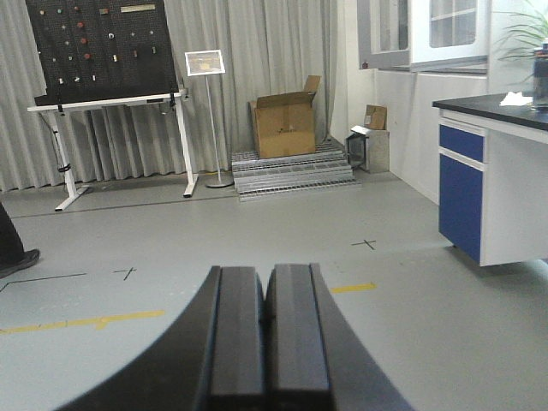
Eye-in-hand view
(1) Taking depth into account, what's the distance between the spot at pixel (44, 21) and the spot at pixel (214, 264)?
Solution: 2.30 m.
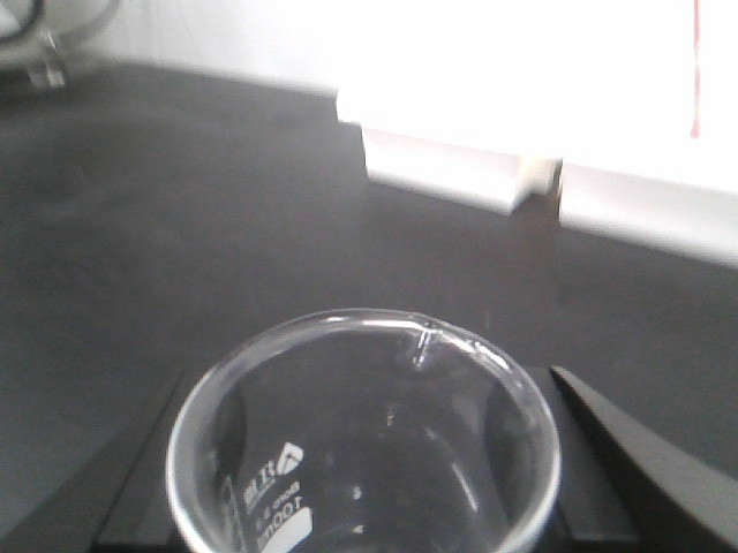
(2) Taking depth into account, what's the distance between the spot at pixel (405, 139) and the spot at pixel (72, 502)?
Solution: 0.37 m.
